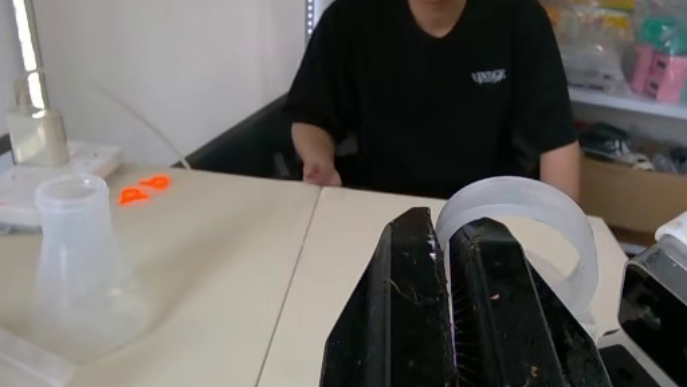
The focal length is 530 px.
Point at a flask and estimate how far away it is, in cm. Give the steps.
Position in the image: (79, 261)
Edges: (50, 179), (103, 353)
Size in the image = √((103 - 50)² + (353 - 179)²) = 182 px
Actual size ≈ 14.2 cm
Depth = focal length × actual size / size in the image = 530 × 14.2 / 182 = 41.4 cm
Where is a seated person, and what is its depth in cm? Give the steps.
Position in the image: (430, 74)
Edges: (316, 26), (551, 29)
Size in the image = √((551 - 316)² + (29 - 26)²) = 235 px
Actual size ≈ 43.4 cm
Depth = focal length × actual size / size in the image = 530 × 43.4 / 235 = 97.9 cm
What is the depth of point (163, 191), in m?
0.660
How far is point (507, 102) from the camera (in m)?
1.000
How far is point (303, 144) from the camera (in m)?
1.013
